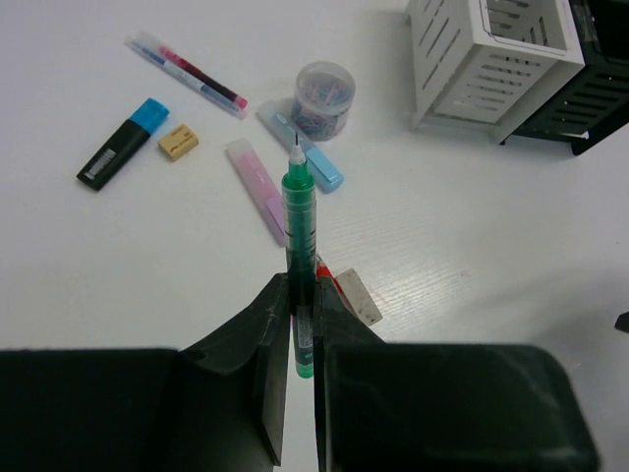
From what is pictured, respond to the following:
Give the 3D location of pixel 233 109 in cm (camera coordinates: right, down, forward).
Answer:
(-8.8, -13.7, 40.0)

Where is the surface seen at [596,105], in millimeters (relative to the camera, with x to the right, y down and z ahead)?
(288, -139, 392)

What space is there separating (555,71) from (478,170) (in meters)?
0.119

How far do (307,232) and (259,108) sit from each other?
1.060 feet

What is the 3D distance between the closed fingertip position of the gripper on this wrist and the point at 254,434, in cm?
8.4

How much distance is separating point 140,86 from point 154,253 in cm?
18.4

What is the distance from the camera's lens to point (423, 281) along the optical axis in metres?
0.374

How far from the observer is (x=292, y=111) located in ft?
1.299

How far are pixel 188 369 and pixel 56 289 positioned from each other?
1.124 feet

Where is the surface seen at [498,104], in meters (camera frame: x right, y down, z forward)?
(0.190, -0.142, 0.399)

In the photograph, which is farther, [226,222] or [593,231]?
[593,231]

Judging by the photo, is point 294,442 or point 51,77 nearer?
point 294,442

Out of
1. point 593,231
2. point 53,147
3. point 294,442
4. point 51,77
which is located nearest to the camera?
point 294,442

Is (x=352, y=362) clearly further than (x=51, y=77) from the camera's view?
No

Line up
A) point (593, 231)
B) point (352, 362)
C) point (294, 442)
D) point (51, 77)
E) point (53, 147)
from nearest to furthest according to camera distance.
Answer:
1. point (352, 362)
2. point (294, 442)
3. point (53, 147)
4. point (51, 77)
5. point (593, 231)

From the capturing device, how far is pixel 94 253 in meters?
0.331

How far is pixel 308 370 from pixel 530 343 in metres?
0.294

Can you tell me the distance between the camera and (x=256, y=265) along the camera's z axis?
1.154ft

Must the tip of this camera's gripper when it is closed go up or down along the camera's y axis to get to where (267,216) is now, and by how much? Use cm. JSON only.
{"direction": "up", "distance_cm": 3.9}

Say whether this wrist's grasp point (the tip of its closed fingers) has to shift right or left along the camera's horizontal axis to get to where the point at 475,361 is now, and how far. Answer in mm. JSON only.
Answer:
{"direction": "right", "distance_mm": 20}

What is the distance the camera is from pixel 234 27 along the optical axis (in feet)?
1.450

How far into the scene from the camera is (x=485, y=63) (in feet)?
1.116

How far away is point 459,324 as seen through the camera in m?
0.365

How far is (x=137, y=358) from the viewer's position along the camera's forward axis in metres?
0.035

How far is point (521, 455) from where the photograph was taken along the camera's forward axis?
1.18 inches

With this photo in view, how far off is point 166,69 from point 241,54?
8.3 centimetres

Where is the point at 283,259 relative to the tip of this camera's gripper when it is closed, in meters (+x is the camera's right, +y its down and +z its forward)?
(-0.025, 0.001, 0.209)
